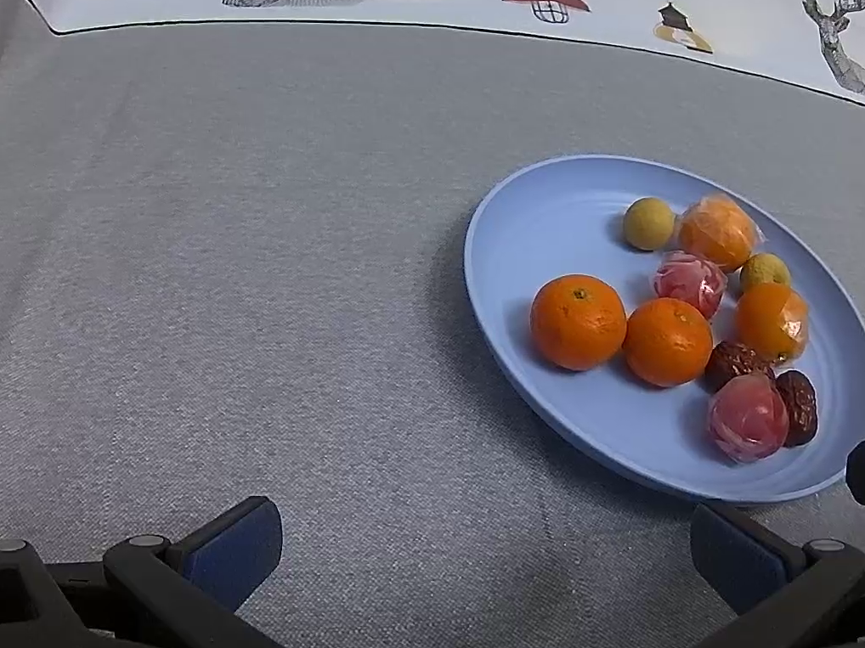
Operator: Tell me the width of the orange at 577,310 in the real world. Report lengths in cm. Answer in JSON.
Robot: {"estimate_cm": 3.7}
Operator: How far is the orange at 577,310 from me, looking through this camera? Report lengths in cm. Answer in JSON.
Robot: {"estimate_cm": 23.4}
Operator: Estimate the camera's range to the light blue plate. Report lengths in cm. Answer in JSON.
Robot: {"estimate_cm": 30.3}
